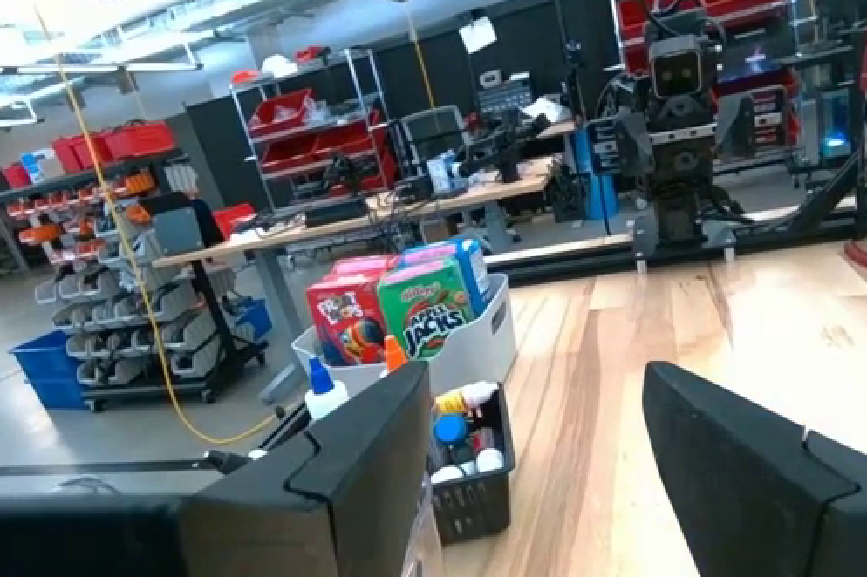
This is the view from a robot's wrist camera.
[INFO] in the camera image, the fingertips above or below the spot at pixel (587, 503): Above.
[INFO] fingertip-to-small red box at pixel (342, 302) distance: 0.45 m.
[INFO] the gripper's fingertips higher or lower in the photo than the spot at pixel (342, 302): Lower.
